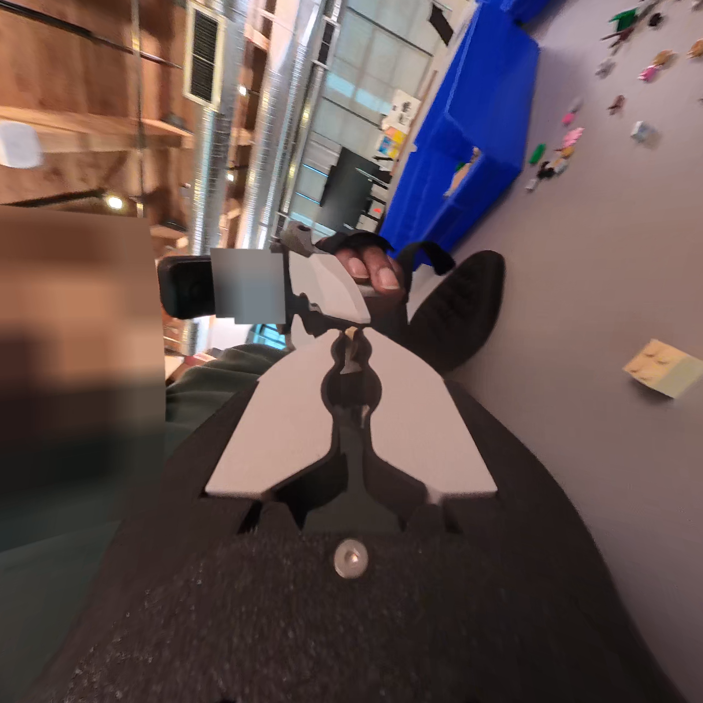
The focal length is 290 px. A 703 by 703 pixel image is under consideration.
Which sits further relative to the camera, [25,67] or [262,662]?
[25,67]

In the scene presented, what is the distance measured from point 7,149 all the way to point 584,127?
2.993m

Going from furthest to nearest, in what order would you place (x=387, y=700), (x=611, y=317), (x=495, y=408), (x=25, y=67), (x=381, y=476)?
1. (x=25, y=67)
2. (x=495, y=408)
3. (x=611, y=317)
4. (x=381, y=476)
5. (x=387, y=700)

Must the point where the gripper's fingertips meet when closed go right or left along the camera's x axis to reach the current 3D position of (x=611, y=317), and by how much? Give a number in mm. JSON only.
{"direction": "right", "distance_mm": 135}

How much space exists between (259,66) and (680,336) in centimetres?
670.8

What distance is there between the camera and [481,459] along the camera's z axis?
7.1 cm

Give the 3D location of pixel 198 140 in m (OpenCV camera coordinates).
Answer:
(-1.668, -2.297, 3.210)

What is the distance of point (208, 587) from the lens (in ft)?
0.151

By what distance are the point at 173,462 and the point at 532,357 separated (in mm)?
205

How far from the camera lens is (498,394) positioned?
213mm

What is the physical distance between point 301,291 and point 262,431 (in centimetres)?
12.2

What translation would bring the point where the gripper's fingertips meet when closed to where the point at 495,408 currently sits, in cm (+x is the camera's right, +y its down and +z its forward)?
(10.2, 4.9, 6.6)

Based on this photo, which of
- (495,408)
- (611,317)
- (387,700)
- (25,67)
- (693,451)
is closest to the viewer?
(387,700)

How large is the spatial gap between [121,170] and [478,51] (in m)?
4.237

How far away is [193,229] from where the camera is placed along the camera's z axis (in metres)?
3.708

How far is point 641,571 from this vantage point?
10.4cm

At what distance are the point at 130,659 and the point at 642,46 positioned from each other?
1.289 feet

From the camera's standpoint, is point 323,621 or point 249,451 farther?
point 249,451

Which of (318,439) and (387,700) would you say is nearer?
(387,700)

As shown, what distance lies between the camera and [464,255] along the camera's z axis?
38.1 cm

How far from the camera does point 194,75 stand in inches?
109.78

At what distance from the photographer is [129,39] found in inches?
108.41

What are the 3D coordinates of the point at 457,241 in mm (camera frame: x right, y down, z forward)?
(150, -156, 419)

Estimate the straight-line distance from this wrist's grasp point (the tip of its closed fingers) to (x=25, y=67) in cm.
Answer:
366.5

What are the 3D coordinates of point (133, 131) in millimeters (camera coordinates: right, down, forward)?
(-2063, -2077, 2786)

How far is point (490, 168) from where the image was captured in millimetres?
310

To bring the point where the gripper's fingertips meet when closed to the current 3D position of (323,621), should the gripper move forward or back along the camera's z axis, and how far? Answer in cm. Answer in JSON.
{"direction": "back", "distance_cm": 10.1}
